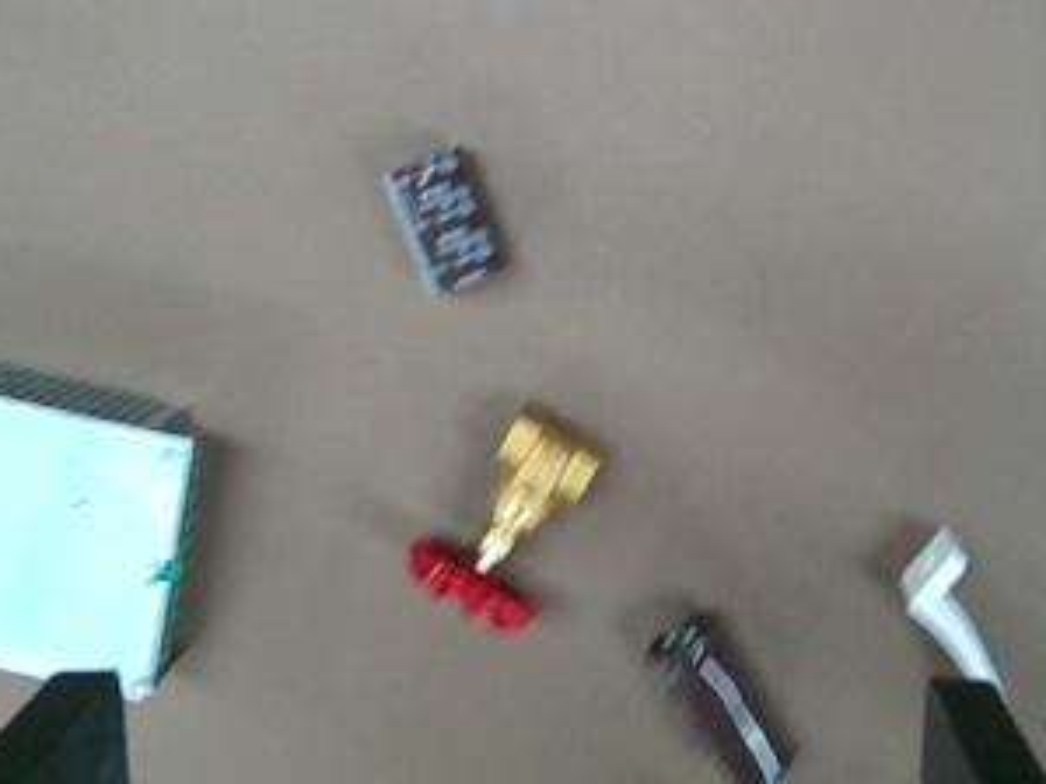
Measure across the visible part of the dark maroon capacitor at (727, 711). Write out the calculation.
True size ≈ 6.6 cm
Opposite edges: (676, 623), (769, 783)
Size in the image = sqrt((769 - 676)^2 + (783 - 623)^2) = 185 px
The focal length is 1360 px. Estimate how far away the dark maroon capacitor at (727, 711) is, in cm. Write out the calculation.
Depth = focal length * true size / size in the image = 1360 * 6.6 / 185 = 48.5 cm
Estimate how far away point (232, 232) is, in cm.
49.8
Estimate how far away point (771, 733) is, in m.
0.493
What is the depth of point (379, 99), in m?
0.489
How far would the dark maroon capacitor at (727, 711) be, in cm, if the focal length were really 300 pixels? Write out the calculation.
Depth = focal length * true size / size in the image = 300 * 6.6 / 185 = 10.7 cm
